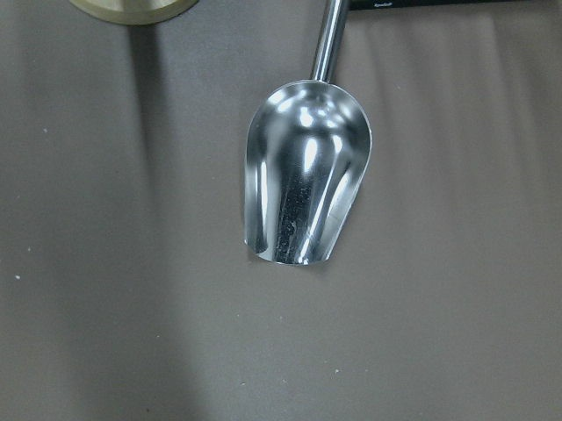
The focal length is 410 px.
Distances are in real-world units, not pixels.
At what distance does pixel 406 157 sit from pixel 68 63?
0.29 m

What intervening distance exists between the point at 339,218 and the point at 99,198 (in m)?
0.20

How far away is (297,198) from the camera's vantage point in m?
0.32

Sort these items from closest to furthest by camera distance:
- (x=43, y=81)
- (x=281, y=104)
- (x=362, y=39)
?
1. (x=281, y=104)
2. (x=43, y=81)
3. (x=362, y=39)

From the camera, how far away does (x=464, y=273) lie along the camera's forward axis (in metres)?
0.36

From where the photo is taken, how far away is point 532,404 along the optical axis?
36.2 cm

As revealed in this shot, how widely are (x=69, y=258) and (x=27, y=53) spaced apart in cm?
17.0

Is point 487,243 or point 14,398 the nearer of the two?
point 14,398

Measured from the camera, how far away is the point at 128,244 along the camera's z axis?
1.085 ft

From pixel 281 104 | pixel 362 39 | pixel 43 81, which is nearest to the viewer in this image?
pixel 281 104

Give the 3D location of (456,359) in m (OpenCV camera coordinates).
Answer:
(0.153, 0.132, 0.356)

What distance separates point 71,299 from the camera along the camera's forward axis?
324 mm

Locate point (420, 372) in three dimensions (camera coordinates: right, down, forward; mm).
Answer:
(120, 142, 352)

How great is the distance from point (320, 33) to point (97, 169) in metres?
0.21

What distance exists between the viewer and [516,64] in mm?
374

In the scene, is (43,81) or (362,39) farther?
(362,39)

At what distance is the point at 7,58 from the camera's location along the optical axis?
0.33 meters

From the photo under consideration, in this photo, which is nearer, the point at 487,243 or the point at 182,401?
the point at 182,401

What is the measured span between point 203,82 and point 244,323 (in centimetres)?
20.5

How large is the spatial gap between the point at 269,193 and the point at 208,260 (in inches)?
3.08

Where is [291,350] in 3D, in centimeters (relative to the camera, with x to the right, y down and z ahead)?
(0.8, 11.9, 34.1)

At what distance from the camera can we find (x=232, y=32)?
0.35m

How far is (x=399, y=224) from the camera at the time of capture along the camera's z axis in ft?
1.17
